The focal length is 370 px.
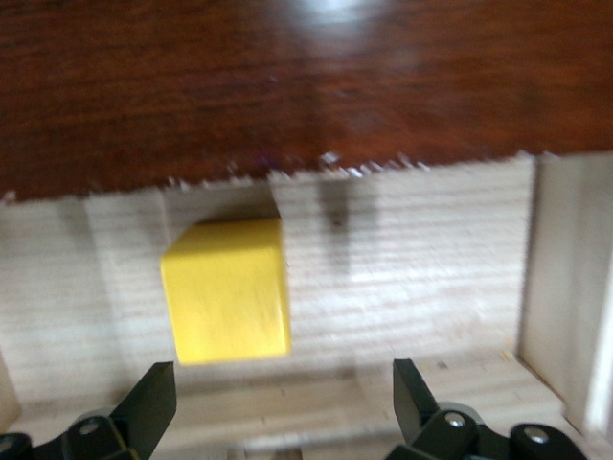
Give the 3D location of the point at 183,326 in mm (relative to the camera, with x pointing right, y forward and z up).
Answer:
(-52, 155, -40)

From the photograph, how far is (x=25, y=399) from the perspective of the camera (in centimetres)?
21.6

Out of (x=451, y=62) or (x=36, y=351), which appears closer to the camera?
(x=451, y=62)

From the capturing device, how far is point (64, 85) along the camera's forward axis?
0.10 metres

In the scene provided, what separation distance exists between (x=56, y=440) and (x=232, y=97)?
0.358ft

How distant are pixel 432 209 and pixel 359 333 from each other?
83mm

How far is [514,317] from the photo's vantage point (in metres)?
0.22

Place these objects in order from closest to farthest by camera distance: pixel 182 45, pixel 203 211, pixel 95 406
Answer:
pixel 182 45
pixel 203 211
pixel 95 406

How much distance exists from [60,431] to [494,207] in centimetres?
27.4

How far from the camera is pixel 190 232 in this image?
7.28 inches

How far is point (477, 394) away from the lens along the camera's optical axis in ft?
0.69

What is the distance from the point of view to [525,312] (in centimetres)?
22.0

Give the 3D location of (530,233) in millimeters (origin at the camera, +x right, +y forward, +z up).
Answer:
(125, 208, -1)

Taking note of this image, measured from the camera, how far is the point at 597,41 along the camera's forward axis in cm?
11.0

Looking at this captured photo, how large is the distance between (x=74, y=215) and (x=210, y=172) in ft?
0.41

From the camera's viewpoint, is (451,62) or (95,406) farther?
(95,406)

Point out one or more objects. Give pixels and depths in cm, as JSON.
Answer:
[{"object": "yellow block", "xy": [229, 289], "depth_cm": 15.2}]

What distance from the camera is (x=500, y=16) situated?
0.347ft
